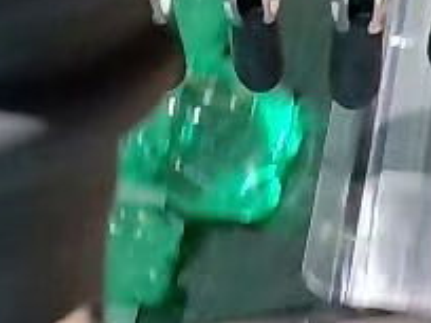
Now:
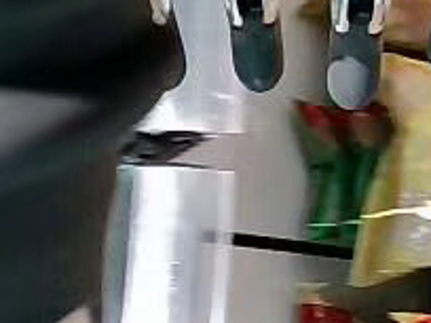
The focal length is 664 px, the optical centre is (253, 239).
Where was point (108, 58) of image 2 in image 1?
on the gripper
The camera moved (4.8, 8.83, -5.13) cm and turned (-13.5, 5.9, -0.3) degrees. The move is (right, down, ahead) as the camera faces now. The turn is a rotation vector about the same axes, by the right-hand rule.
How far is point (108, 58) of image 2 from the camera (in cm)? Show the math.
Same point in image 1: it moves with the camera, so can't triangulate
Depth ~ 5.8 cm
